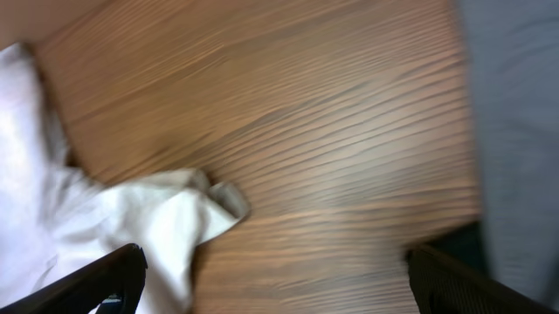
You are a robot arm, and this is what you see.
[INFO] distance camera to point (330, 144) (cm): 30.7
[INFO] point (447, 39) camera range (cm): 27.3
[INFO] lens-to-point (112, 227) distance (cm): 41.0
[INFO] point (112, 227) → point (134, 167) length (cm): 9.5
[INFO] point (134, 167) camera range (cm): 40.4
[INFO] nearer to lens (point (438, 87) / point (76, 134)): point (438, 87)
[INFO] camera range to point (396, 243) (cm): 27.9
